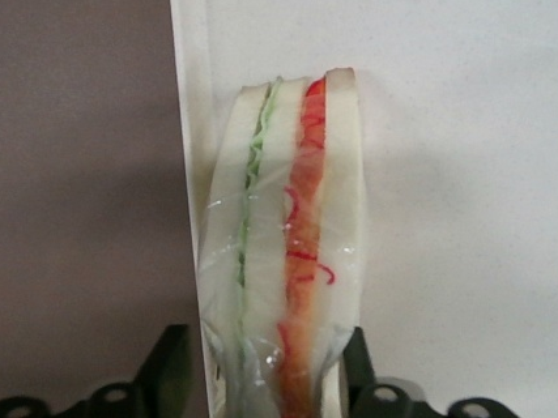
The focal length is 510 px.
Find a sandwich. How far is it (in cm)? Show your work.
Position in the image: (281, 257)
Edges: (197, 279), (361, 283)
Size in pixels = sqrt((361 - 197)^2 + (283 - 279)^2) = 164 px
Physical size ≈ 4.8 cm
Distance from the camera = focal length * physical size / size in pixels = 510 * 4.8 / 164 = 14.9 cm
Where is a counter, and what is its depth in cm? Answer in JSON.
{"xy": [28, 128], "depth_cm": 22.7}
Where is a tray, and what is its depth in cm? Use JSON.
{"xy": [536, 64], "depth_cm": 18.9}
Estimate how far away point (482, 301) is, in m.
0.207
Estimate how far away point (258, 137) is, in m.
0.172
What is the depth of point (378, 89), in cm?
19.9
